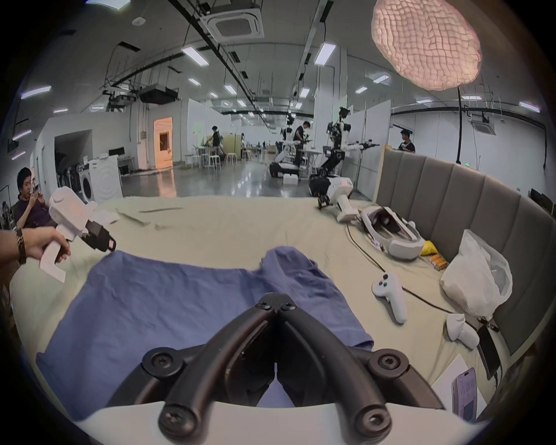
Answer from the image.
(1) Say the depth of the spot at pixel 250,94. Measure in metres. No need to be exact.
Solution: 5.57 metres.
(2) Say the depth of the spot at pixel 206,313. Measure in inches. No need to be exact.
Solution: 10 inches.
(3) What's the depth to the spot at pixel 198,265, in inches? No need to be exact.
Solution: 14 inches.
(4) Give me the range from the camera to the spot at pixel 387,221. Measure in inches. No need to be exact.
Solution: 23 inches.
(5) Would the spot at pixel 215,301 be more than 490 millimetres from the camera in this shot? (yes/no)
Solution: No.
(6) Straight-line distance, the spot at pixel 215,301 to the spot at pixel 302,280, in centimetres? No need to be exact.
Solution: 19 centimetres.
